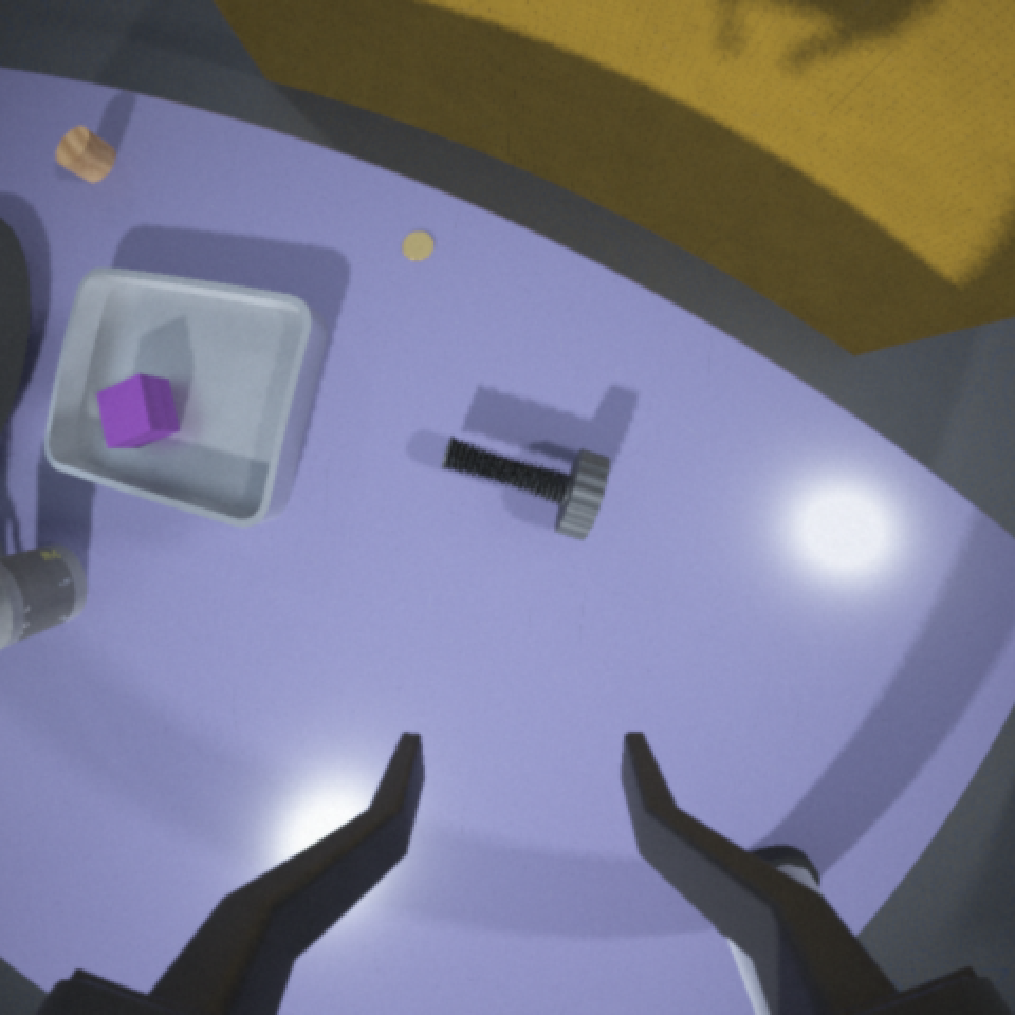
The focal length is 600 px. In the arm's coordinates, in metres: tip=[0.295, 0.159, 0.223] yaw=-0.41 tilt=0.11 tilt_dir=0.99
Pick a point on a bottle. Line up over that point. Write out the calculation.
Bottle: pixel (13, 597)
Where the gripper would land: (515, 564)
Offset right in the image ≈ -0.306 m
Offset up in the image ≈ -0.011 m
Image right, in the arm's axes = (cos(yaw), sin(yaw)) = (cos(-0.41), sin(-0.41)) = (0.917, -0.399)
Image up, in the arm's axes = (-sin(yaw), cos(yaw)) = (0.399, 0.917)
Move = offset right × image right + offset up × image up = -0.306 × (0.917, -0.399) + (-0.011) × (0.399, 0.917) = (-0.285, 0.112) m
Target = tip + move = (0.295, 0.159) + (-0.285, 0.112) = (0.010, 0.271) m
Length of the move = √((-0.285)² + 0.112²) = 0.306 m
Already lined up (within 0.02 m)? 0.306 ≥ 0.02, so no
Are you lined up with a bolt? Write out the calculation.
Bolt: pixel (540, 481)
Where the gripper would land: (515, 564)
Offset right in the image ≈ 0.014 m
Offset up in the image ≈ 0.051 m
Image right, in the arm's axes = (cos(yaw), sin(yaw)) = (cos(-0.41), sin(-0.41)) = (0.917, -0.399)
Image up, in the arm's axes = (-sin(yaw), cos(yaw)) = (0.399, 0.917)
Move = offset right × image right + offset up × image up = 0.014 × (0.917, -0.399) + 0.051 × (0.399, 0.917) = (0.033, 0.041) m
Target = tip + move = (0.295, 0.159) + (0.033, 0.041) = (0.328, 0.200) m
Length of the move = √(0.033² + 0.041²) = 0.053 m
Lined up (within 0.02 m)? 0.053 ≥ 0.02, so no
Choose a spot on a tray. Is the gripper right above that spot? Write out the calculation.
Tray: pixel (208, 383)
Where the gripper would land: (515, 564)
Offset right in the image ≈ -0.191 m
Offset up in the image ≈ 0.113 m
Image right, in the arm's axes = (cos(yaw), sin(yaw)) = (cos(-0.41), sin(-0.41)) = (0.917, -0.399)
Image up, in the arm's axes = (-sin(yaw), cos(yaw)) = (0.399, 0.917)
Move = offset right × image right + offset up × image up = -0.191 × (0.917, -0.399) + 0.113 × (0.399, 0.917) = (-0.130, 0.180) m
Target = tip + move = (0.295, 0.159) + (-0.130, 0.180) = (0.165, 0.339) m
Length of the move = √((-0.130)² + 0.180²) = 0.222 m
Lined up (within 0.02 m)? 0.222 ≥ 0.02, so no
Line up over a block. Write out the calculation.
Block: pixel (138, 411)
Where the gripper would land: (515, 564)
Offset right in the image ≈ -0.221 m
Offset up in the image ≈ 0.097 m
Image right, in the arm's axes = (cos(yaw), sin(yaw)) = (cos(-0.41), sin(-0.41)) = (0.917, -0.399)
Image up, in the arm's axes = (-sin(yaw), cos(yaw)) = (0.399, 0.917)
Move = offset right × image right + offset up × image up = -0.221 × (0.917, -0.399) + 0.097 × (0.399, 0.917) = (-0.164, 0.177) m
Target = tip + move = (0.295, 0.159) + (-0.164, 0.177) = (0.131, 0.336) m
Length of the move = √((-0.164)² + 0.177²) = 0.241 m
Already lined up (within 0.02 m)? 0.241 ≥ 0.02, so no
